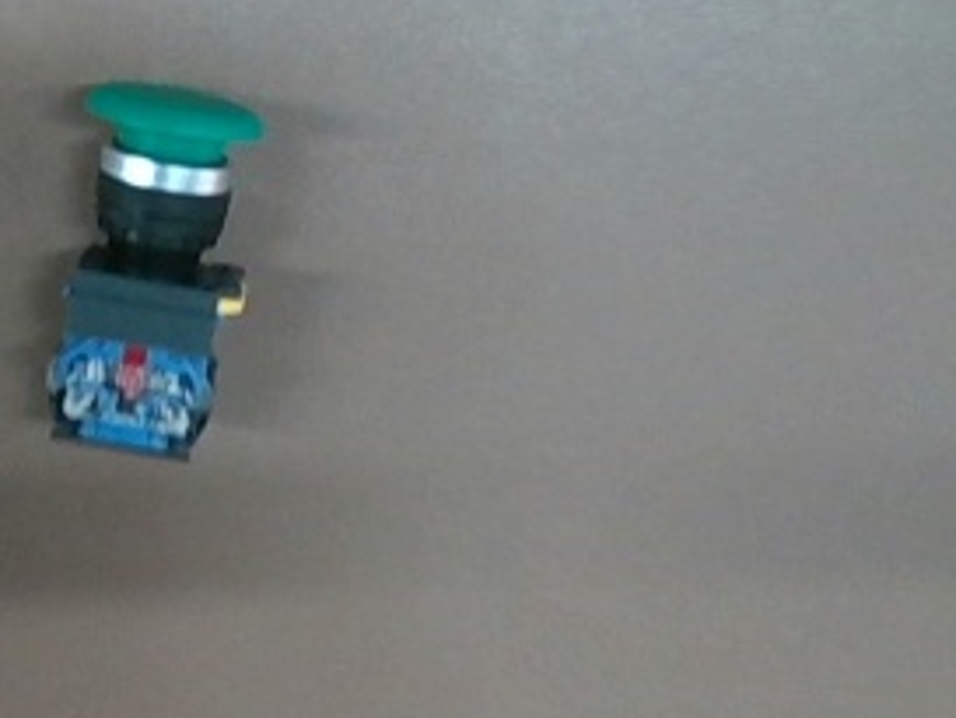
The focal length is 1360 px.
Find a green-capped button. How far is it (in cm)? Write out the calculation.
Location: (166, 124)
Endpoints: (89, 110), (262, 139)
Apparent span = √((262 - 89)² + (139 - 110)²) = 175 px
Real span ≈ 3.6 cm
Depth = focal length · real span / apparent span = 1360 · 3.6 / 175 = 28.0 cm
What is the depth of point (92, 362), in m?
0.295
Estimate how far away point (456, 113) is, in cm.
30.7
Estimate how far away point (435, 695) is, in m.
0.356
